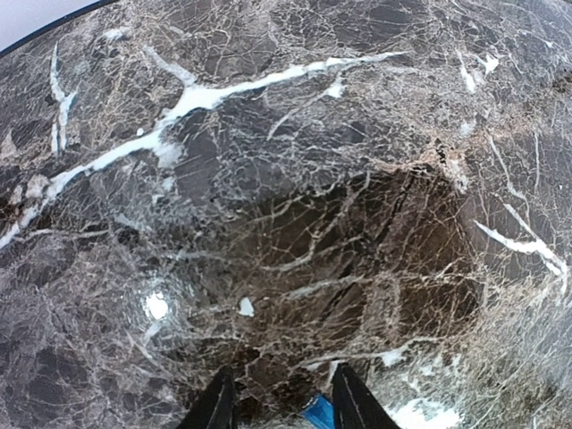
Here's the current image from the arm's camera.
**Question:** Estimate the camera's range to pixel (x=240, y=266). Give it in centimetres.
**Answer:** 10.9

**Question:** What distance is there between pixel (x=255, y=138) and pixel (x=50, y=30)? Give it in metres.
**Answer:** 0.150

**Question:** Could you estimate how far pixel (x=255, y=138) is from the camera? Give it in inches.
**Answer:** 4.6

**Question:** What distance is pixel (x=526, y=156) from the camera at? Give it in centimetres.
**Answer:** 12.4

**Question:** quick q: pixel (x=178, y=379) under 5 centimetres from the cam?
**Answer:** no

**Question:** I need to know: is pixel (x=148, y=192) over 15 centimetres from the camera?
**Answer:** no

